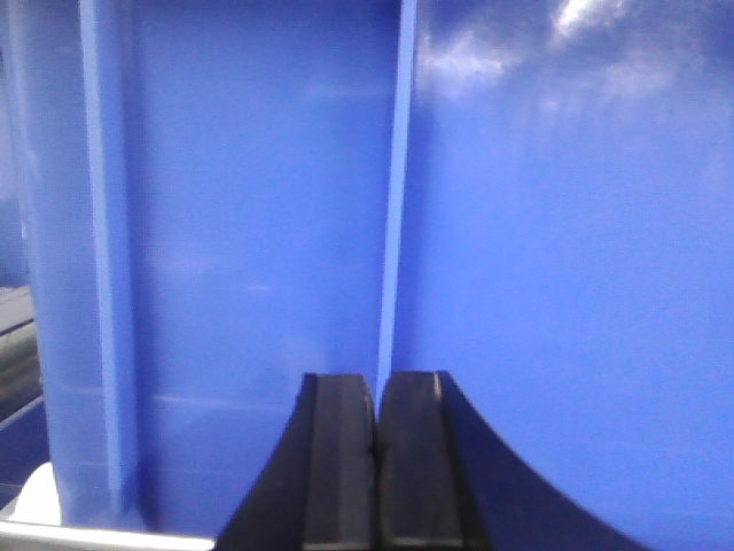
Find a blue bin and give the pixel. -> [551, 230]
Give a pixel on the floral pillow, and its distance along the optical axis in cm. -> The camera can't see the floral pillow from here.
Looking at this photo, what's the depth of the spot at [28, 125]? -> 13.7 cm
